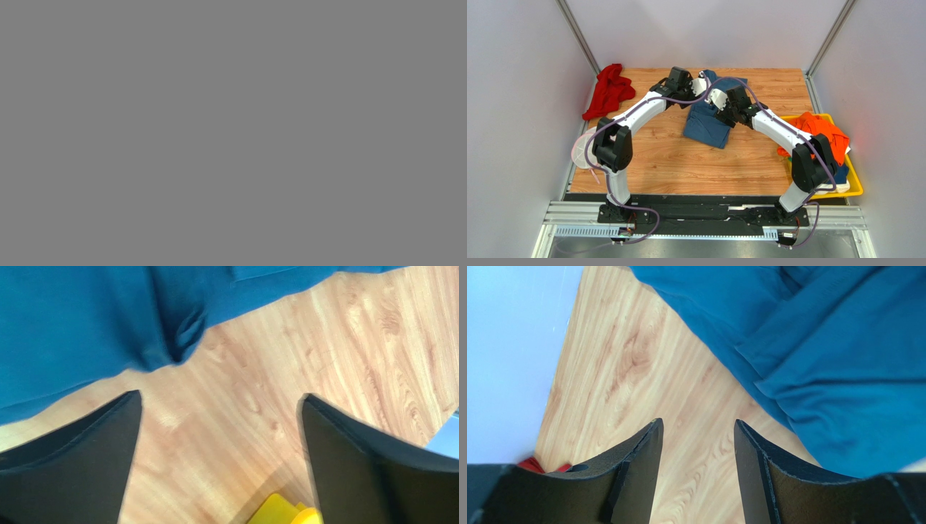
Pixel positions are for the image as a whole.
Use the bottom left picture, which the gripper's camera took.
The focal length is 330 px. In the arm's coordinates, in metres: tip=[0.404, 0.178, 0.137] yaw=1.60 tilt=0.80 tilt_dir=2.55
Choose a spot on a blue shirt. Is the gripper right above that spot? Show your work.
Blue shirt: at (75, 279)
Spot straight below the gripper: (145, 352)
Gap right in the picture ≈ -0.041 m
Gap up in the picture ≈ 0.053 m
Picture right, in the arm's axes = (cos(yaw), sin(yaw)) = (cos(1.60), sin(1.60)) = (-0.029, 1.000)
Picture up, in the arm's axes = (-sin(yaw), cos(yaw)) = (-1.000, -0.029)
Move = gap right × picture right + gap up × picture up = -0.041 × (-0.029, 1.000) + 0.053 × (-1.000, -0.029) = (-0.052, -0.043) m
Goal = tip + move = (0.404, 0.178) + (-0.052, -0.043) = (0.352, 0.135) m
Distance to move = √((-0.052)² + (-0.043)²) = 0.067 m
Lined up (within 0.02 m)? 0.067 ≥ 0.02, so no
